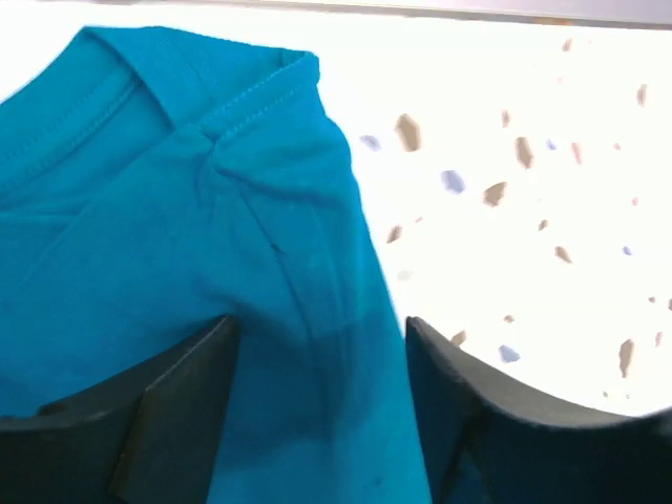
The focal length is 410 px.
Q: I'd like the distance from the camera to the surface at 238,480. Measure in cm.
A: 14.3 centimetres.
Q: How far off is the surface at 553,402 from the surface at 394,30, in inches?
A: 6.8 inches.
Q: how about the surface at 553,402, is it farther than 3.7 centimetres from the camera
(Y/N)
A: Y.
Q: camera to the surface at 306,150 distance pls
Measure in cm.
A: 15.3 centimetres.
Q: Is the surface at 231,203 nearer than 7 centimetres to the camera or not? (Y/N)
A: N.
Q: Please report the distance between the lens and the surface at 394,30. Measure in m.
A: 0.186 metres.
